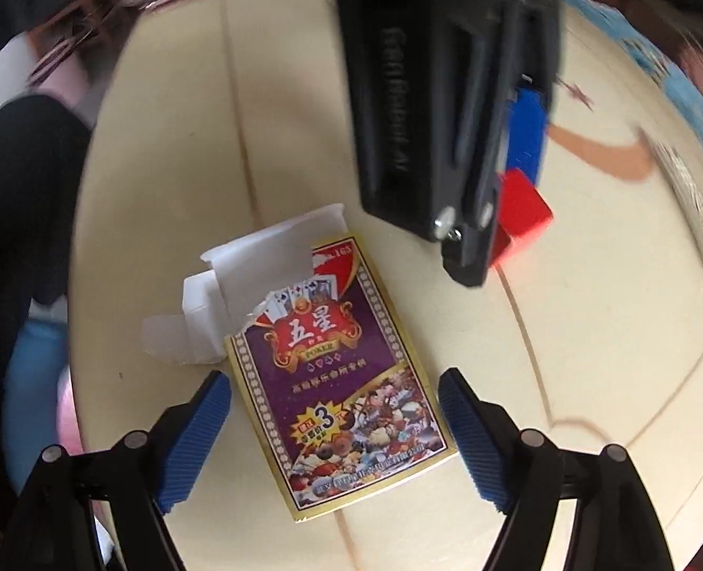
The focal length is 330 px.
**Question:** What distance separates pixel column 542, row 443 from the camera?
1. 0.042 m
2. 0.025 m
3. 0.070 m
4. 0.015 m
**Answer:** 3

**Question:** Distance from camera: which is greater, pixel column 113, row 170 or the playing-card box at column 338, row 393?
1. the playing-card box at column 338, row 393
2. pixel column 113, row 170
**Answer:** 2

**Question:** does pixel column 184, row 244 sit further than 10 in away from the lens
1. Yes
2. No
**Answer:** 2

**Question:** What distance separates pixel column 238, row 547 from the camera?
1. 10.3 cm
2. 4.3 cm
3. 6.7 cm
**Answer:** 1

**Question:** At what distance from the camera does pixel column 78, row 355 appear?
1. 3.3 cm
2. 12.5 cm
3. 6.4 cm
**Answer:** 2

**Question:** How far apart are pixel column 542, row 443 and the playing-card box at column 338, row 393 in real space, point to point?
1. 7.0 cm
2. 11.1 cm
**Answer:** 1

